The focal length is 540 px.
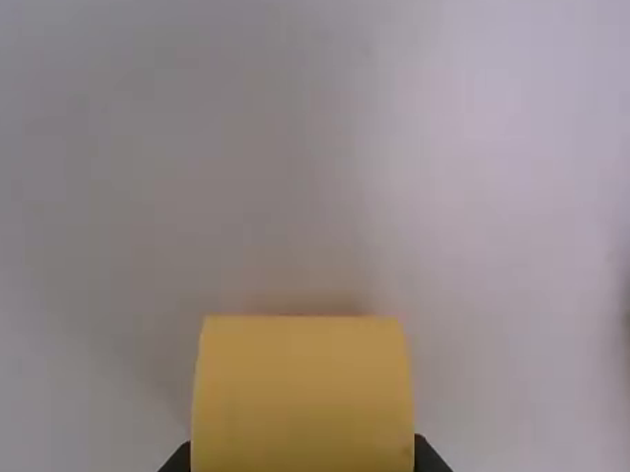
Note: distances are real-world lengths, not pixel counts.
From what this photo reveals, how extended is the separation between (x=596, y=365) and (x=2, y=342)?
115 mm

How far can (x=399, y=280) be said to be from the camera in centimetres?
9.9

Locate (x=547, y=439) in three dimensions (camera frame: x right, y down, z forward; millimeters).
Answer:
(48, 42, 108)

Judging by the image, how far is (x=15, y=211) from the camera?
0.309ft

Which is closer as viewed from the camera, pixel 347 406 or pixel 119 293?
pixel 347 406

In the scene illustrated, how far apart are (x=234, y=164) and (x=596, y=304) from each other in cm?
7.2

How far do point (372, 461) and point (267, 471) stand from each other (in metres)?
0.01

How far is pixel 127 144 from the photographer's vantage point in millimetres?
92

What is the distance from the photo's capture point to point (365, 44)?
0.09 meters

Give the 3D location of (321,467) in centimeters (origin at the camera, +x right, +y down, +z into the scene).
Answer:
(0.1, 3.2, 7.3)

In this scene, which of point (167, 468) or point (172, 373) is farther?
point (172, 373)

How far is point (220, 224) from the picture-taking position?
0.10m

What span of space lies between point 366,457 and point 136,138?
0.06 meters

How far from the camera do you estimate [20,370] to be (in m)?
0.10

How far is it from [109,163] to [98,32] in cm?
2.1

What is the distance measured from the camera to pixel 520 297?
10.1cm

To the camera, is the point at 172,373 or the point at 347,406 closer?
the point at 347,406

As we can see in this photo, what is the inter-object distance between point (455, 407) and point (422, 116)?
2.23 inches

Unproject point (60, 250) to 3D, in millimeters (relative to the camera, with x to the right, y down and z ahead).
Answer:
(-46, 3, 96)

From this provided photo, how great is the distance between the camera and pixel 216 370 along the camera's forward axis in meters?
0.08

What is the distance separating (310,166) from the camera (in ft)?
0.31
